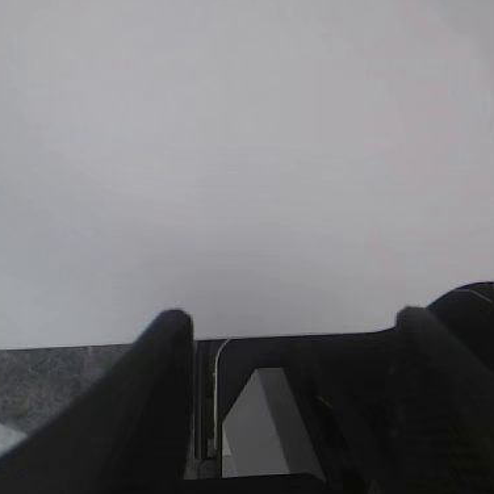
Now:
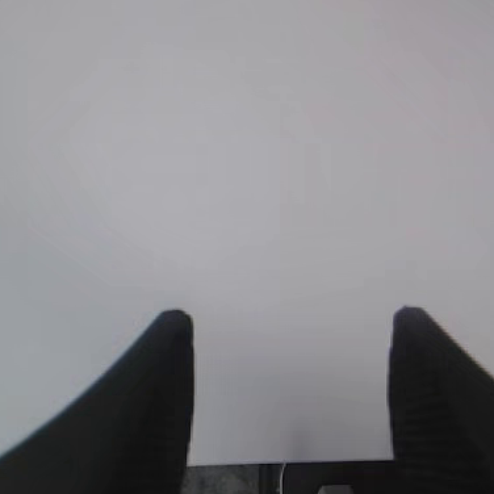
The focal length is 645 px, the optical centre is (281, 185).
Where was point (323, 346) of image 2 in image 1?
[250, 223]
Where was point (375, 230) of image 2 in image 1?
[305, 105]
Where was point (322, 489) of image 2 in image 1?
[256, 371]
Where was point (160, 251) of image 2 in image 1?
[75, 125]
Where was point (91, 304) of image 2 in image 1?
[0, 180]
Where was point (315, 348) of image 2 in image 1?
[242, 226]
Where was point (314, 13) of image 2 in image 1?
out of view
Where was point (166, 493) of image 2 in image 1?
on the gripper
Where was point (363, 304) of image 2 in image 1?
[292, 181]
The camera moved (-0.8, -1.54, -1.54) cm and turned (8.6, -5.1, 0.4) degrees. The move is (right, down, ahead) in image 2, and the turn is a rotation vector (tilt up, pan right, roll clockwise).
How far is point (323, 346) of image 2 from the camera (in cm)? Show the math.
In image 1: (250, 223)
Lens distortion: small
With the camera's turn undone = (250, 223) rotated by (-8.6, 5.1, -0.4) degrees = (308, 322)
Parallax in y = 322 − 346 = -24 px
Pixels from centre = 322 − 185 = 137 px
Depth = (focal length × move down − pixels from centre × move ahead) / parallax = (645 × (-1.54) − 137 × (-1.54)) / (-24) = (-993.3 − (-210.98)) / (-24) = -782.32 / (-24) = 32.6 cm
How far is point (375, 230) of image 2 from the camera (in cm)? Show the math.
In image 1: (305, 105)
Lens distortion: small
With the camera's turn undone = (305, 105) rotated by (-8.6, 5.1, -0.4) degrees = (362, 202)
Parallax in y = 202 − 230 = -28 px
Pixels from centre = 202 − 185 = 17 px
Depth = (focal length × move down − pixels from centre × move ahead) / parallax = (645 × (-1.54) − 17 × (-1.54)) / (-28) = (-993.3 − (-26.18)) / (-28) = -967.12 / (-28) = 34.5 cm
